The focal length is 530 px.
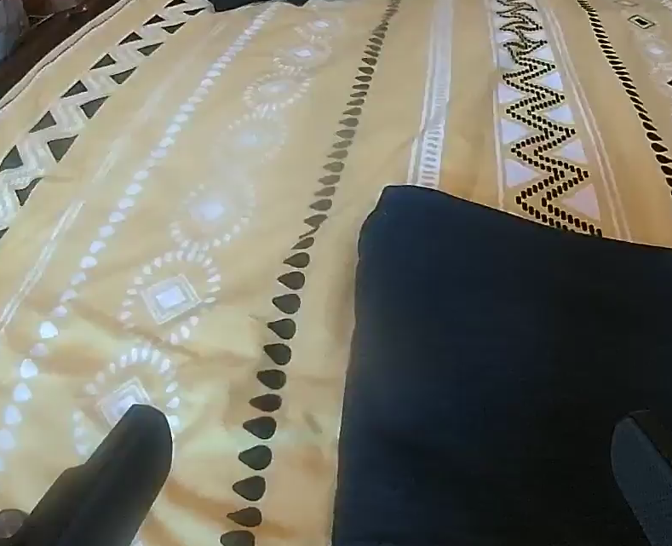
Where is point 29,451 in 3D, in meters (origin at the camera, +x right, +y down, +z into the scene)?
(-0.219, 0.125, 0.311)

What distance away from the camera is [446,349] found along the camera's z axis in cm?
31.8

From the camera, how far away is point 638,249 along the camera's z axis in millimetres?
355

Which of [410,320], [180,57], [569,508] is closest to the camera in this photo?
[569,508]

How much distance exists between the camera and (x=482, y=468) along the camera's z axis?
0.267 m

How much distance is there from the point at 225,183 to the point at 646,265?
0.376 m

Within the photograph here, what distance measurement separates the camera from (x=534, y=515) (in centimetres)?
24.5

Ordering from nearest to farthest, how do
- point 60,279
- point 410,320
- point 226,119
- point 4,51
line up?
1. point 410,320
2. point 60,279
3. point 226,119
4. point 4,51

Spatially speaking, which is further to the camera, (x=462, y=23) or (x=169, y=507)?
(x=462, y=23)

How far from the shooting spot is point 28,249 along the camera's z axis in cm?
45.2

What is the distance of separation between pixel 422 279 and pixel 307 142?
23.7 cm

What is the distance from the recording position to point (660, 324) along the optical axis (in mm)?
311

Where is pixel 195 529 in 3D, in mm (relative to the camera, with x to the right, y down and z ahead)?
(-85, 148, 273)

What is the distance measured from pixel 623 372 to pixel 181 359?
0.967ft

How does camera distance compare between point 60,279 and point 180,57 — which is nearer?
point 60,279

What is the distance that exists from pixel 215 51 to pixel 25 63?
918 mm

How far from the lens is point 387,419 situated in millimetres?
295

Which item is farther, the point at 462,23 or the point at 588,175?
the point at 462,23

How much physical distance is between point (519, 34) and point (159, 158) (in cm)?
53.5

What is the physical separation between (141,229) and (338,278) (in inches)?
7.58

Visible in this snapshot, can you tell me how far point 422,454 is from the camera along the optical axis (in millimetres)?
278

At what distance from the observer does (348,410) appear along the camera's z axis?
0.304 meters

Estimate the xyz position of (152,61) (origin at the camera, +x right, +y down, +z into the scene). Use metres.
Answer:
(-0.271, -0.299, 0.683)
